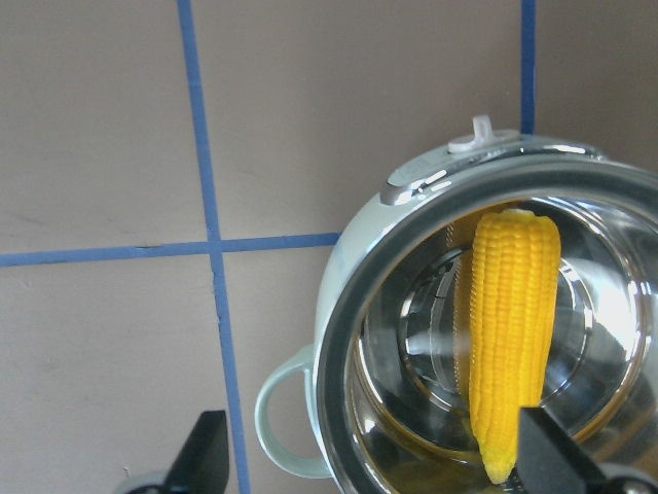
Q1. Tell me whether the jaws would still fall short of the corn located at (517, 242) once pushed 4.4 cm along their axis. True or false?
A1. True.

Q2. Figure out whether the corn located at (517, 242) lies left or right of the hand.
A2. Right.

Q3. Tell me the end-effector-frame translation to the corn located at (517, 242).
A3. Right by 9.2 cm, up by 5.0 cm, forward by 11.1 cm.

